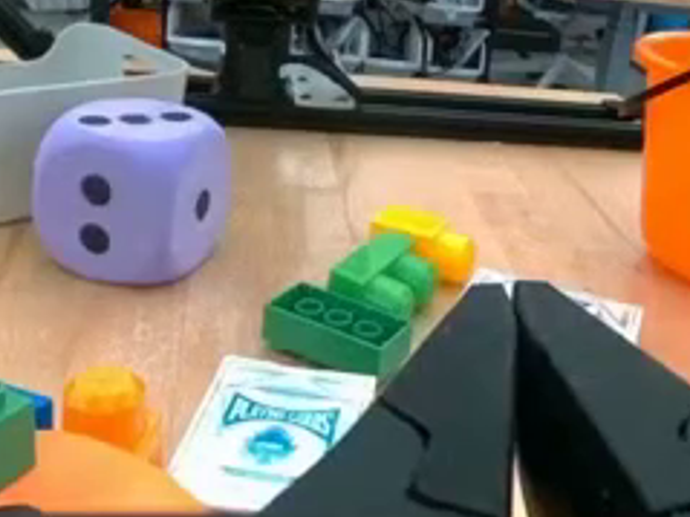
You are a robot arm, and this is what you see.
1. Picture-wise, is the orange dotted die located at (105, 394) up or down from the purple dotted die located at (131, 171)?
(a) up
(b) down
b
2. Imagine the robot picked up the purple dotted die located at (131, 171) and placed it at the orange dotted die located at (105, 394). Would it have moved the object closer to the camera or farther from the camera?
(a) closer
(b) farther
a
3. Identify the direction, left or right, in which the orange dotted die located at (105, 394) must move to be horizontally centred in the picture.
(a) right
(b) left
a
4. Does the purple dotted die located at (131, 171) span more than 4 centimetres in width?
(a) Yes
(b) No
a
